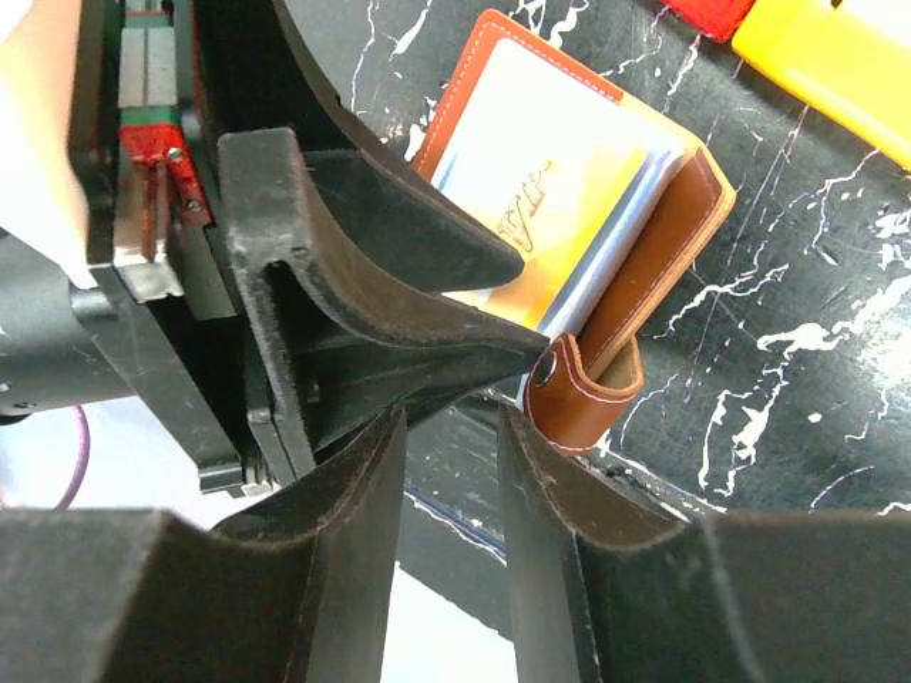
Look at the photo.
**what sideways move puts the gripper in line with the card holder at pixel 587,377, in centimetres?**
3.6cm right or so.

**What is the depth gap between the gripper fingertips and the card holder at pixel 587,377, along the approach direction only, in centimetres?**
About 0.8cm.

